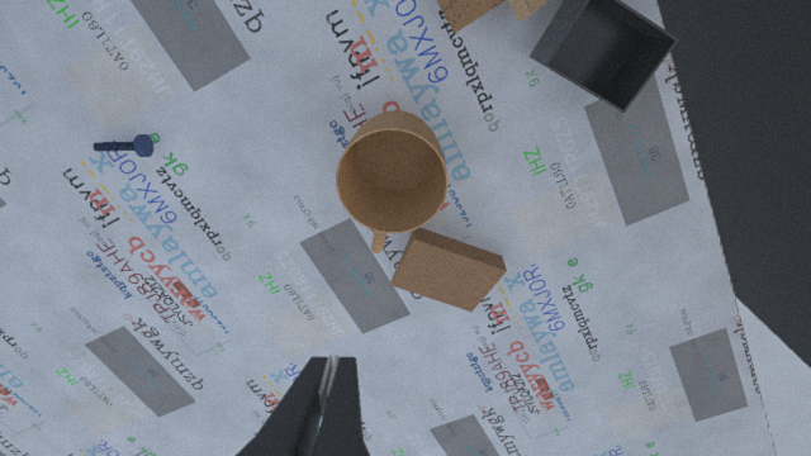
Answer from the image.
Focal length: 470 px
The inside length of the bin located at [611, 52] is 66 mm.
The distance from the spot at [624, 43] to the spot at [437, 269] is 240 mm.
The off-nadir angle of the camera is 26°.
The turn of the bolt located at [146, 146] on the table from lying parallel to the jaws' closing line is 2°.
